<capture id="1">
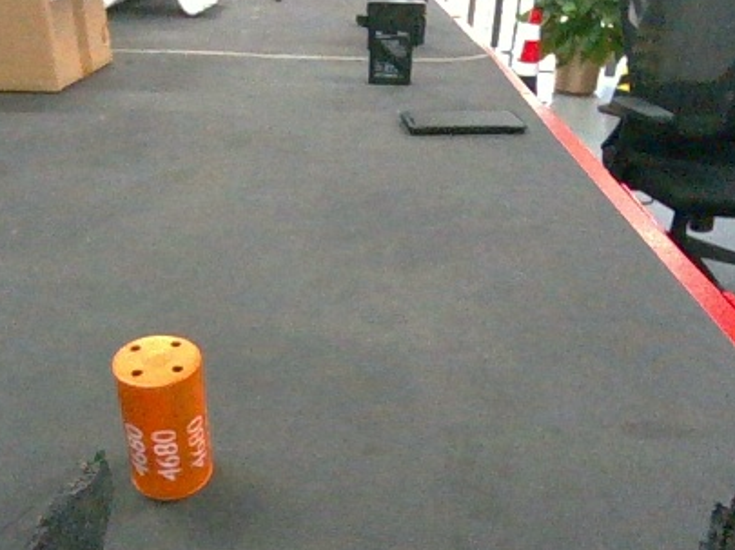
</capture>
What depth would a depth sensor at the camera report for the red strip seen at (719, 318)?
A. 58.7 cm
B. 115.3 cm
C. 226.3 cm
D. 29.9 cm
A

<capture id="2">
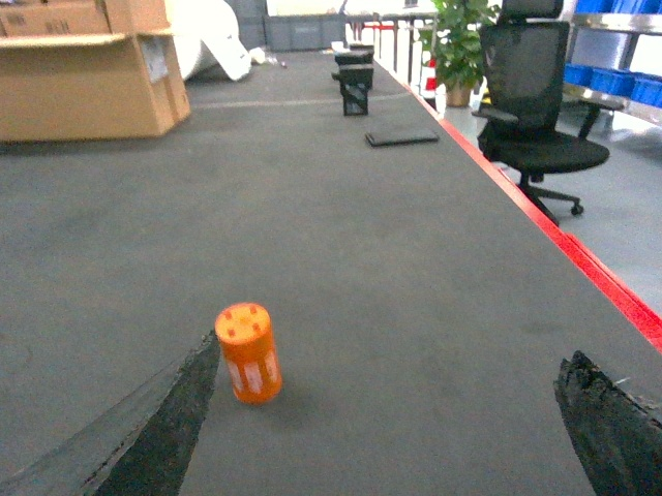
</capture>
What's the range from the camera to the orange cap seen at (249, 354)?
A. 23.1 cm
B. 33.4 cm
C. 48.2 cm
B

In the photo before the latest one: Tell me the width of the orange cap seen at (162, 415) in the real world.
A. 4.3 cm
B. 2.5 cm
A

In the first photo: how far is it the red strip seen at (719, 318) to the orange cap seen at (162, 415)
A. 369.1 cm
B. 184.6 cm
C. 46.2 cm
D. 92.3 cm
C

